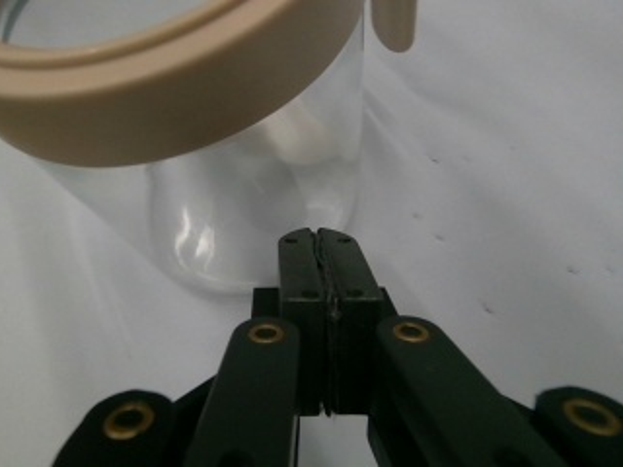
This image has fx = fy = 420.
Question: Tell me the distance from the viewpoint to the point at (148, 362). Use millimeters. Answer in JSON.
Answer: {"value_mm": 131}

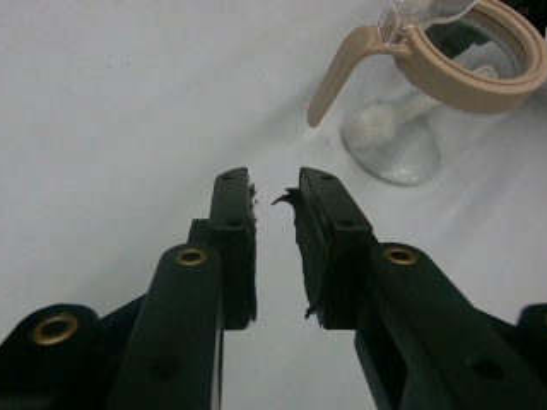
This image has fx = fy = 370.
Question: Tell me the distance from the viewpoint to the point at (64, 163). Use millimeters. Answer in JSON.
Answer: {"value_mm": 218}

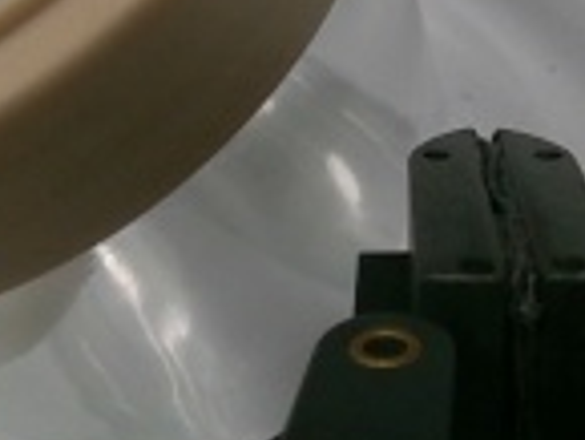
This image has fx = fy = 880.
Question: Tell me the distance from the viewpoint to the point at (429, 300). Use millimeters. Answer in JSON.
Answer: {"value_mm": 77}

